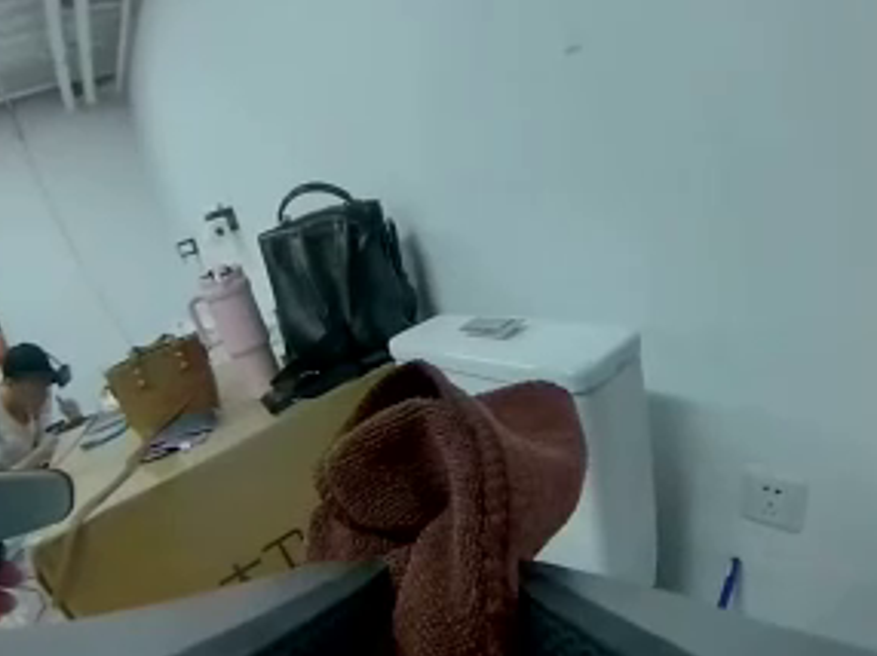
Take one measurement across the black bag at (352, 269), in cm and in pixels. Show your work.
Actual span ≈ 23.7 cm
Edges: (273, 288), (399, 259)
Apparent span = √((399 - 273)² + (288 - 259)²) = 129 px
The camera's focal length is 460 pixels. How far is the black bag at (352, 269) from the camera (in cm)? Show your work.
Distance = focal length · actual span / apparent span = 460 · 23.7 / 129 = 84.5 cm
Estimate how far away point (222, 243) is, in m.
1.94
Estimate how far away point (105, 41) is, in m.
2.34
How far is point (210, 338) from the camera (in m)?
0.83
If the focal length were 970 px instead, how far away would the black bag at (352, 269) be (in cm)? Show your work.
Distance = focal length · actual span / apparent span = 970 · 23.7 / 129 = 178.2 cm
